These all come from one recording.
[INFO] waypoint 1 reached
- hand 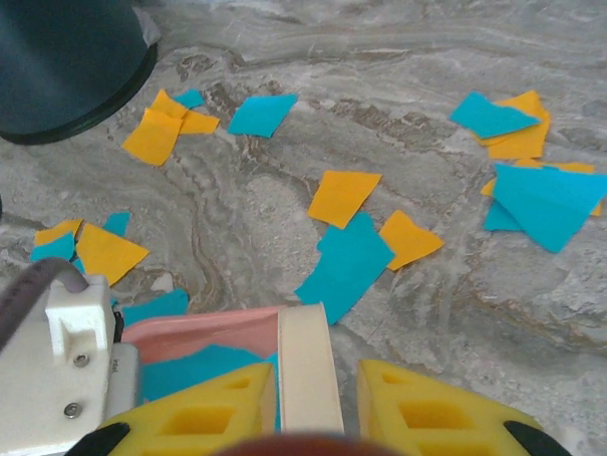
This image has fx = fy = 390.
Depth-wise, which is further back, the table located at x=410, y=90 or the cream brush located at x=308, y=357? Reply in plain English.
Looks like the table.
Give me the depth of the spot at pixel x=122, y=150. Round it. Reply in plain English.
Estimated at 17 in.
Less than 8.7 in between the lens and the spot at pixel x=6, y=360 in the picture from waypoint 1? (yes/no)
yes
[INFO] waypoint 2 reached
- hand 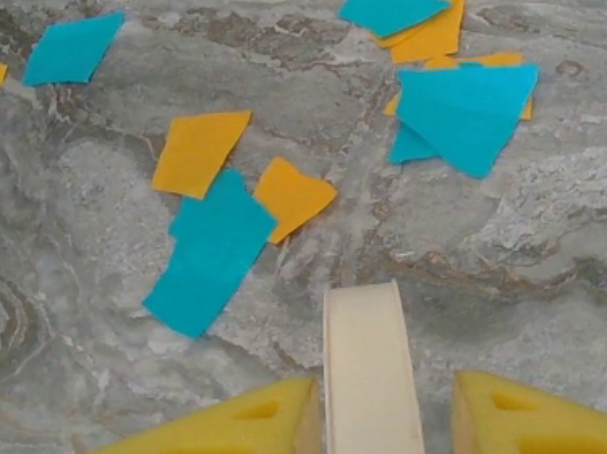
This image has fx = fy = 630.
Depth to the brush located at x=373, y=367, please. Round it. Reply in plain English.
About 6 in from the camera.
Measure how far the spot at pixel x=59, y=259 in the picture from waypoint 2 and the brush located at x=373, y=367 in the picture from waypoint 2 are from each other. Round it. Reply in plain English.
About 10 in apart.
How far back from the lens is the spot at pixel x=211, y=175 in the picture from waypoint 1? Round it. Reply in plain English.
15 in, roughly.
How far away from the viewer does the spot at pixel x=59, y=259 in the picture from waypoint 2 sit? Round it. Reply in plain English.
Roughly 15 in.
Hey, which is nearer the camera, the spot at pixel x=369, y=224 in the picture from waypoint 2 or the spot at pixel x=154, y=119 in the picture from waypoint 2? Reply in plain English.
It's the spot at pixel x=369, y=224 in the picture from waypoint 2.
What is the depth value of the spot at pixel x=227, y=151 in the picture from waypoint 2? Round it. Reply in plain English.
The depth is 15 in.
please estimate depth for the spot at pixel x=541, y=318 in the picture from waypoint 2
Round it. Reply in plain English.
Roughly 11 in.
